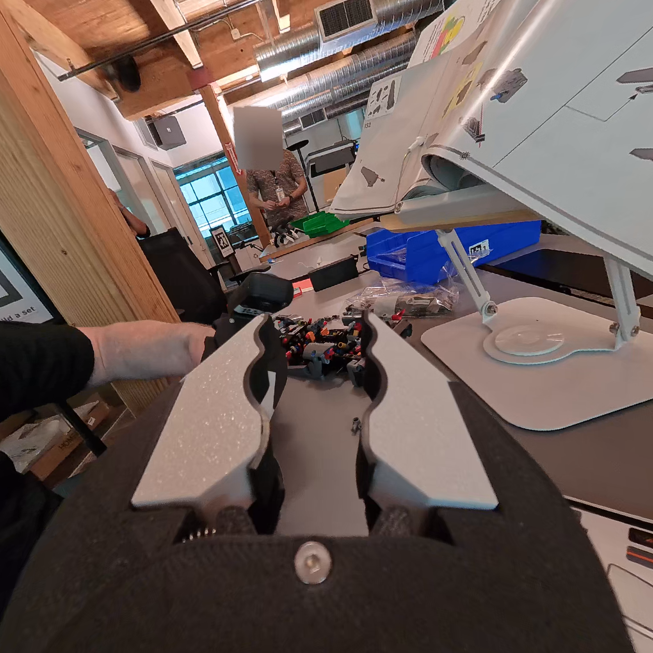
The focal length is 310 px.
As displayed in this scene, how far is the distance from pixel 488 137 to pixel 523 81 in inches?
1.73

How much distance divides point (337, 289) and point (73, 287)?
0.614 m

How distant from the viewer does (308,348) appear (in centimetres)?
42.6

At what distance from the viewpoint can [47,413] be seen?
2.396 meters

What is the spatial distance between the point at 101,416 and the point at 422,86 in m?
2.961

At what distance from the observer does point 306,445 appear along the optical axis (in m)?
0.318

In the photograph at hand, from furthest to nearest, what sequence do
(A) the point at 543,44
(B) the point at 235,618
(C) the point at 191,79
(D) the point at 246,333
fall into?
(C) the point at 191,79
(A) the point at 543,44
(D) the point at 246,333
(B) the point at 235,618

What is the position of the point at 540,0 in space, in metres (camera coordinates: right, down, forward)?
(0.153, -0.233, 0.248)

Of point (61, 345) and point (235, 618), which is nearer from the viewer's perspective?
point (235, 618)

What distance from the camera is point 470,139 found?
0.223 meters

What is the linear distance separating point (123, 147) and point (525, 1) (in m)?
5.323

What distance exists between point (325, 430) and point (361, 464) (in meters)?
0.086

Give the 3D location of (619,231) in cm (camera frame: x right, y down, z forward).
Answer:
(14.6, -4.6, 16.6)

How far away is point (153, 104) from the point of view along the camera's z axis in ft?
14.930

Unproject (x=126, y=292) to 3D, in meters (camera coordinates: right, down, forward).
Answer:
(-0.463, -0.074, 0.717)

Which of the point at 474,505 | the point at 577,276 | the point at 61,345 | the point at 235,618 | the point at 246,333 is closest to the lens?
the point at 235,618

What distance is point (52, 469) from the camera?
72.73 inches

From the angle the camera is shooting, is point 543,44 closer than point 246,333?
No

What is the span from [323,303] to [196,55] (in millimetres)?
5105

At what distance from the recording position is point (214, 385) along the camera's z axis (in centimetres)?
8.8

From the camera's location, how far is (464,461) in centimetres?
6.9

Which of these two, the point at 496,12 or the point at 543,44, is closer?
the point at 543,44

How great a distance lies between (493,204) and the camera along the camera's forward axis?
0.260 metres
